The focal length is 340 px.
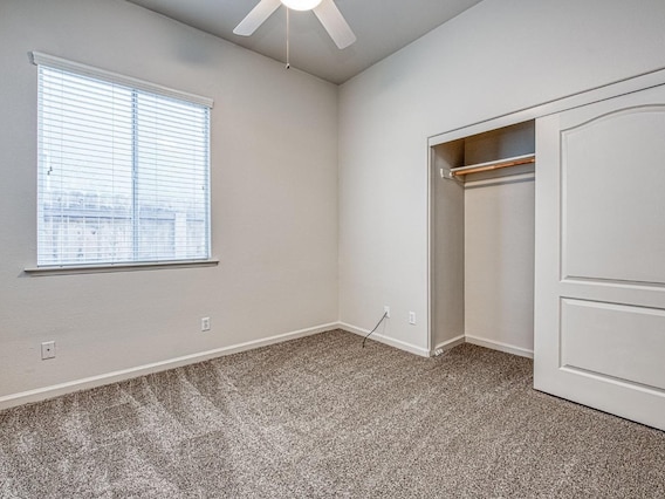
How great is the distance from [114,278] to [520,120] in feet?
10.7

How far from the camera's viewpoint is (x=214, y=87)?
301cm

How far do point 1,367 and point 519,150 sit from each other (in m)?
4.43

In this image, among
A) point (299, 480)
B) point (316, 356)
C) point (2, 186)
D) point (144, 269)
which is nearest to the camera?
point (299, 480)

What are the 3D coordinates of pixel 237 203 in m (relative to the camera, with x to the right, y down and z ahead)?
(-0.92, -0.44, 3.19)

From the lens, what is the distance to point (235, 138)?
317cm

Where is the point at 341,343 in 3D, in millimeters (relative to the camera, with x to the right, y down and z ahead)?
(84, 994, 3557)

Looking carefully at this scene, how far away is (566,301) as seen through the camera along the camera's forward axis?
2.38 m

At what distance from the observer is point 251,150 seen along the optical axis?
10.7ft

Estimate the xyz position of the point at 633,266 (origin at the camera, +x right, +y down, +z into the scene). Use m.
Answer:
(1.81, 0.10, 2.11)

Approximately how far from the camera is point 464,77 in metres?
2.84

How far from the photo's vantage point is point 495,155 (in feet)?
11.2

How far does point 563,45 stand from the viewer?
230cm

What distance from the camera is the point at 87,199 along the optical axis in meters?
2.39

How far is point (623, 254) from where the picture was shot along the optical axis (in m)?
2.14

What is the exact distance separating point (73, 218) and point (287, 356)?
207cm

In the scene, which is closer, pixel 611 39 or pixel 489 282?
pixel 611 39

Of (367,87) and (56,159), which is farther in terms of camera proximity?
(367,87)

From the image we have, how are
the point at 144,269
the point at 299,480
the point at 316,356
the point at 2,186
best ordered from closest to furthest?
the point at 299,480
the point at 2,186
the point at 144,269
the point at 316,356

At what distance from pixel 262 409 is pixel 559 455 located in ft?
5.51

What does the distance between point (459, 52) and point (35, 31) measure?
123 inches

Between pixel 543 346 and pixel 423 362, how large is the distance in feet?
3.16

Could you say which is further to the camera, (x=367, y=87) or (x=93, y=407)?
(x=367, y=87)
